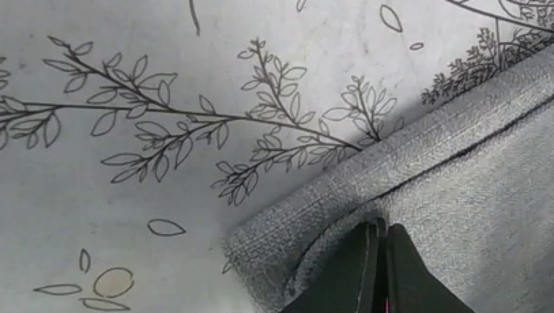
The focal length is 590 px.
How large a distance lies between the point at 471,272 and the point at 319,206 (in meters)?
0.072

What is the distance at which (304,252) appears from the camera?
0.441 feet

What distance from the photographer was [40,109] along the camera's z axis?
0.319ft

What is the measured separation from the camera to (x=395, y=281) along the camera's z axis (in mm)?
98

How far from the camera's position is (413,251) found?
11.6 cm

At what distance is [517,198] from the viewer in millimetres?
169

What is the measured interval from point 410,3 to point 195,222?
0.211ft

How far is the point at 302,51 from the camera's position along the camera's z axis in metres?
0.115

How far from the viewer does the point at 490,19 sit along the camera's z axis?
5.42 inches

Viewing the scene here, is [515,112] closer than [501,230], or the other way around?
[515,112]

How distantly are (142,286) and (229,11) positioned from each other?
58mm

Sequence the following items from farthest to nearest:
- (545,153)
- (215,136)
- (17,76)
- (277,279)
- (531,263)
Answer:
(531,263) → (545,153) → (277,279) → (215,136) → (17,76)

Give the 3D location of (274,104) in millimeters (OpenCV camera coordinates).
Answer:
(0, -10, 118)

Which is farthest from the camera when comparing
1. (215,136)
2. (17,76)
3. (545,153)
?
(545,153)

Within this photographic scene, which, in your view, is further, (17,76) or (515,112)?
(515,112)

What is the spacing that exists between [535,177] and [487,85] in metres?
0.044

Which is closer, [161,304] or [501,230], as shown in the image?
[161,304]

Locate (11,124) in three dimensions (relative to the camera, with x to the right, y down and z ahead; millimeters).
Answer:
(-39, -5, 96)

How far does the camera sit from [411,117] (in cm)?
14.0

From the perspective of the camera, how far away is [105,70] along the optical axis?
99 millimetres

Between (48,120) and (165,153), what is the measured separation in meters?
0.020

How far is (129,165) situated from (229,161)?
1.9 centimetres

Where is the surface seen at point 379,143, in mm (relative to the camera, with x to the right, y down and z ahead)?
(24, -3, 135)
